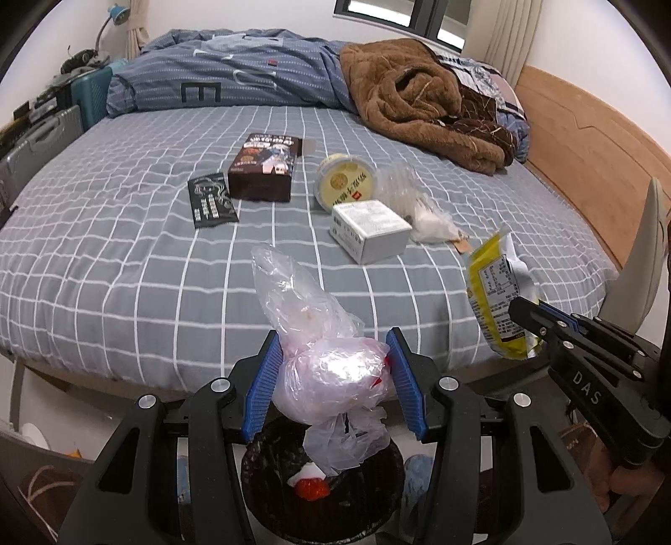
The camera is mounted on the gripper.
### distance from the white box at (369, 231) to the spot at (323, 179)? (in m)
Just about 0.105 meters.

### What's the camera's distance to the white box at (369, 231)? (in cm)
Looks like 26.7 centimeters.

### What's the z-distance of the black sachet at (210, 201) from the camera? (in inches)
Looks like 12.7 inches.

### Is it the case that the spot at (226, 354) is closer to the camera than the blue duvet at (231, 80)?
Yes

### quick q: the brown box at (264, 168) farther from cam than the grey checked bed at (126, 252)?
Yes

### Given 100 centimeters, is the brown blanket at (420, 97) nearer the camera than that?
Yes

